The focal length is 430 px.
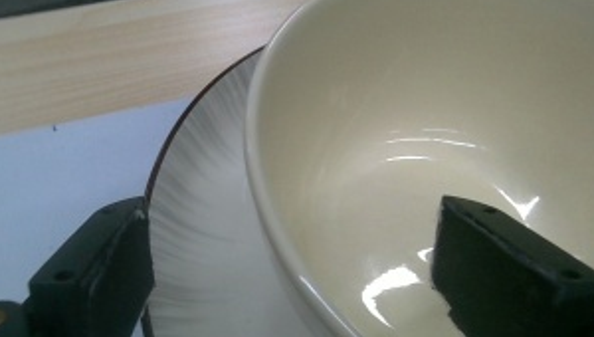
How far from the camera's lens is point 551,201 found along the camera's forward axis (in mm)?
150

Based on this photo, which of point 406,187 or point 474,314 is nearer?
point 474,314

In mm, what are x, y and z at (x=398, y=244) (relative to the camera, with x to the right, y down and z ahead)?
(34, 26, 147)

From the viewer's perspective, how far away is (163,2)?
0.24 metres

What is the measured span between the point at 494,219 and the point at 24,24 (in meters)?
0.24

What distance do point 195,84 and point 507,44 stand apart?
13.6 cm

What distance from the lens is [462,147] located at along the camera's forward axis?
0.16m

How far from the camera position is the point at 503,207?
155 mm

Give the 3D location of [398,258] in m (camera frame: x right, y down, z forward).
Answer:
(0.033, 0.030, 0.145)

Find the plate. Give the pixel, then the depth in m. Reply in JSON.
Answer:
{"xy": [216, 286], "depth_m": 0.125}

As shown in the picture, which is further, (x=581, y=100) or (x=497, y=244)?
(x=581, y=100)

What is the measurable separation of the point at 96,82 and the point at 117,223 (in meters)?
0.15

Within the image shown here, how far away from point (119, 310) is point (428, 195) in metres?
0.12

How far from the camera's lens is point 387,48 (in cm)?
13.1

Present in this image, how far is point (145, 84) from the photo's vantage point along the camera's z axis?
0.21 metres

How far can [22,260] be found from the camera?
132 mm

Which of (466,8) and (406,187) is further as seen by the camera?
(406,187)

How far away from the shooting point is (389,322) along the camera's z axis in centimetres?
13.3
